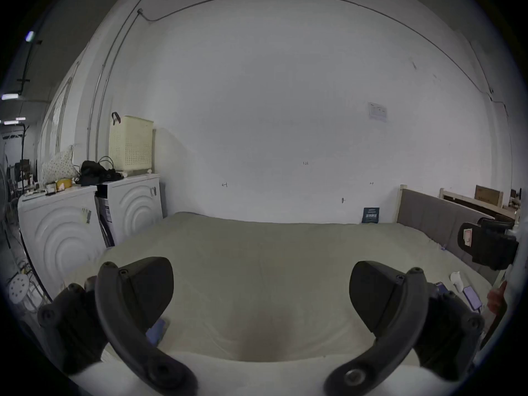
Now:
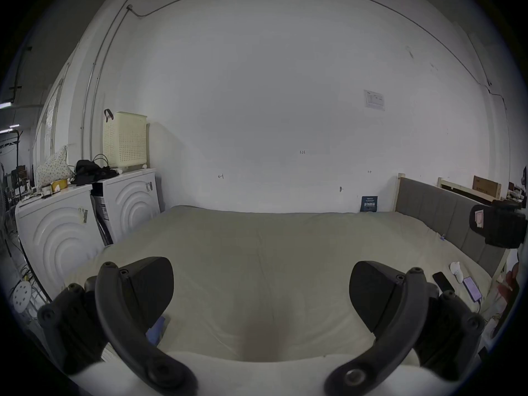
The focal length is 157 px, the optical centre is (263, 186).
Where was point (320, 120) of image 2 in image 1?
[324, 132]
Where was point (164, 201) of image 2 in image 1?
[167, 206]
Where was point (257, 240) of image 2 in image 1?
[258, 249]
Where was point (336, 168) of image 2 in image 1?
[339, 180]
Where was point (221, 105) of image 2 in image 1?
[227, 115]
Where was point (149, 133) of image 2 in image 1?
[155, 139]
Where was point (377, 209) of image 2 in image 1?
[379, 221]
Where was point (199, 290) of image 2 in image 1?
[200, 295]
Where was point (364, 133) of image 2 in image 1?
[367, 145]
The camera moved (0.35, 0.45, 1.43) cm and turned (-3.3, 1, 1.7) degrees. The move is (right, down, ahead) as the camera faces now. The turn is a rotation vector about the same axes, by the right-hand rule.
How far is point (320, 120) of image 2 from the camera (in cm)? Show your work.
Match in image 1: (324, 132)
Lens distortion: too large to triangulate
Depth: about 108.9 cm
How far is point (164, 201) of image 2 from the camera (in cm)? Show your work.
Match in image 1: (167, 206)
Lens distortion: too large to triangulate
Depth: about 130.7 cm
